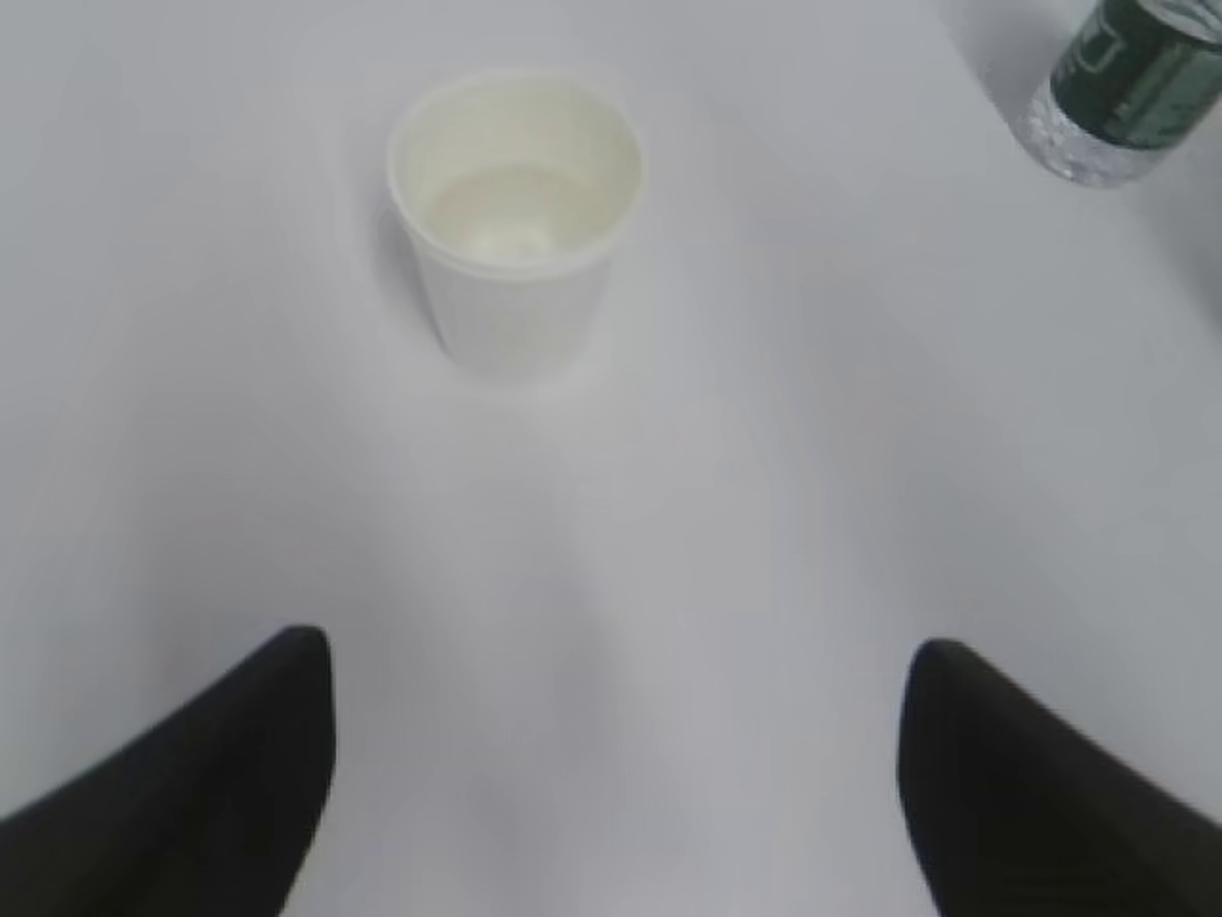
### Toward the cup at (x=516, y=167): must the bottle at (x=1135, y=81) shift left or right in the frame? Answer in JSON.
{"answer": "left"}

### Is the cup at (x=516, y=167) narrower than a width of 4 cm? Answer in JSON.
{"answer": false}

